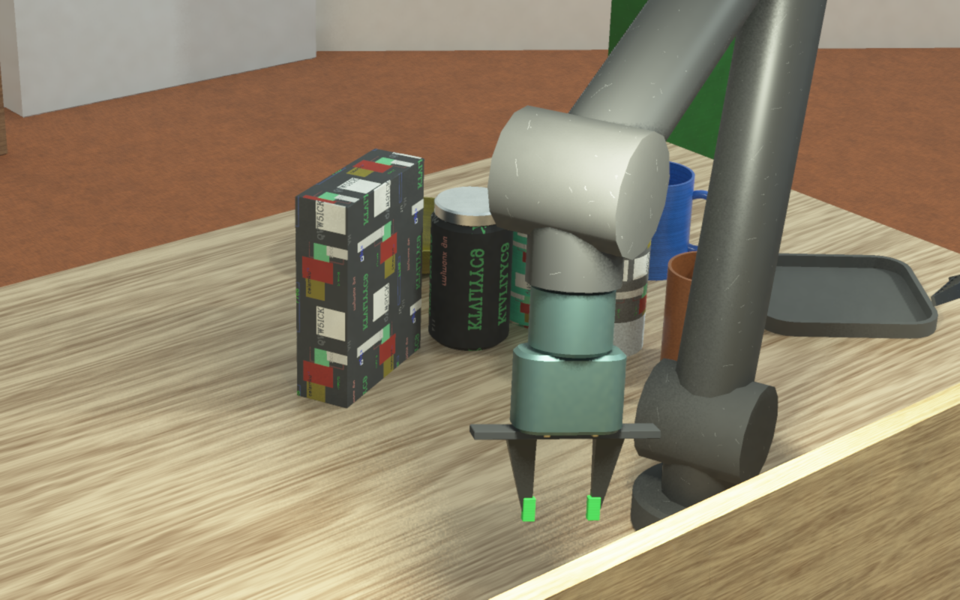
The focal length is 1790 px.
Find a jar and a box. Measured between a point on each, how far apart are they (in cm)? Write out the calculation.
Jar: pixel (469, 272), depth ≈ 180.5 cm
Box: pixel (358, 275), depth ≈ 168.8 cm
Gap across the image ≈ 10.3 cm
Depth gap = 180.5 - 168.8 = 11.7 cm
Distance = √(gap across the image² + depth gap²) = √(10.3² + 11.7²) = 15.6 cm
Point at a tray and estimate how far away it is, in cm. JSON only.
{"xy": [848, 298], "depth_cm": 199.4}
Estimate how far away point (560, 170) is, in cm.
117.7
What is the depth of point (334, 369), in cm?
171.4
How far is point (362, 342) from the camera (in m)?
1.725
